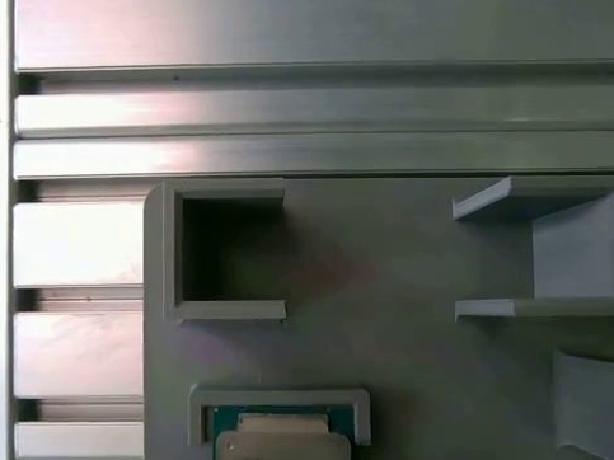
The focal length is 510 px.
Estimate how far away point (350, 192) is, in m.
0.176
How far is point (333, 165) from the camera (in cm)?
18.1
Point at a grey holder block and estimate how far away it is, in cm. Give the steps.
Location: (577, 215)
Edge pixels: (542, 176), (544, 315)
Size in the image = sqrt((544 - 542)**2 + (315 - 176)**2) = 139 px
True size ~ 3.8 cm
Distance = focal length * true size / size in the image = 510 * 3.8 / 139 = 13.9 cm
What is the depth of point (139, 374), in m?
0.181
